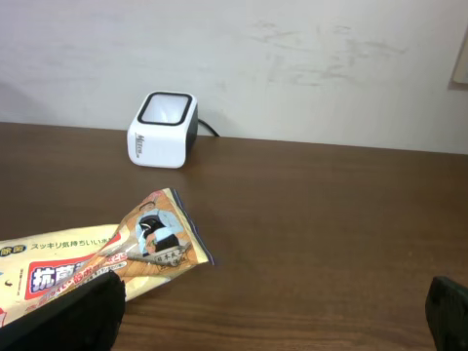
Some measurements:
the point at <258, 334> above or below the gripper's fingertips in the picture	Below
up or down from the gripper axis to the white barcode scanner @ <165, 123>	Down
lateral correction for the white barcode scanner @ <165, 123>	Left 6.8 in
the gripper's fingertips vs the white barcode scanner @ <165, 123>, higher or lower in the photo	Lower
